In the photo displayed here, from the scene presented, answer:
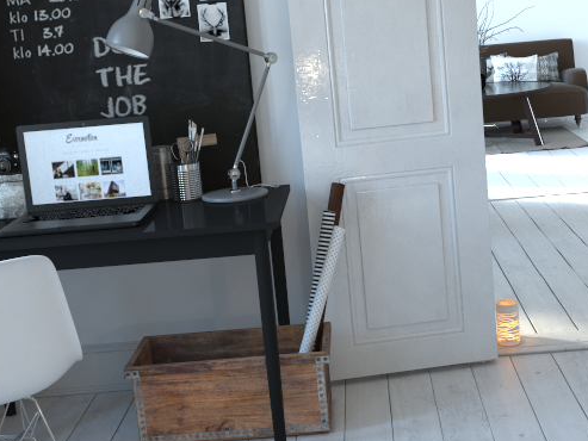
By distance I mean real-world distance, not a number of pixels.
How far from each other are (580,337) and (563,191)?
3.04m

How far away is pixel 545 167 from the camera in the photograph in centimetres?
805

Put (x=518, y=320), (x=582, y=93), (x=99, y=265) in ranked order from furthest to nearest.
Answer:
(x=582, y=93) → (x=518, y=320) → (x=99, y=265)

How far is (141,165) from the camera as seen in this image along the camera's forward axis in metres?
3.56

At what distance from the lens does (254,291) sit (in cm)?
403

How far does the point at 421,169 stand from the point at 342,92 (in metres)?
0.40

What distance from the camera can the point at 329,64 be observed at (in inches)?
145

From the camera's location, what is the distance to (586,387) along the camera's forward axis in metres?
3.65

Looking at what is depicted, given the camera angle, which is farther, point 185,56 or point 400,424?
point 185,56

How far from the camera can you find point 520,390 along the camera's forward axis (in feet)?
12.1

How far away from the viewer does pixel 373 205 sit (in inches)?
150

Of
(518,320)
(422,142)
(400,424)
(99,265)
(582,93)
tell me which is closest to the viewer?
(99,265)

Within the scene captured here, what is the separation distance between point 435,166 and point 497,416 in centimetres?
91

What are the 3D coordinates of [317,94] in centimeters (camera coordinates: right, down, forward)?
(8, -44, 370)

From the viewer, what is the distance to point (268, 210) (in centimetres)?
336

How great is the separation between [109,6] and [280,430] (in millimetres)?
1611

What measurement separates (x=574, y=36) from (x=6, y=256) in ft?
27.7

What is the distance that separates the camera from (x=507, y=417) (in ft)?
11.4

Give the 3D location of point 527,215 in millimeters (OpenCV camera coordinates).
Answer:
(1438, -33, 6443)

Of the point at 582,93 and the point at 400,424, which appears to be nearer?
the point at 400,424

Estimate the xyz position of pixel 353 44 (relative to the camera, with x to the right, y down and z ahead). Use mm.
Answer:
(209, -616, 3679)

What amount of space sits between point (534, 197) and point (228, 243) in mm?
4125
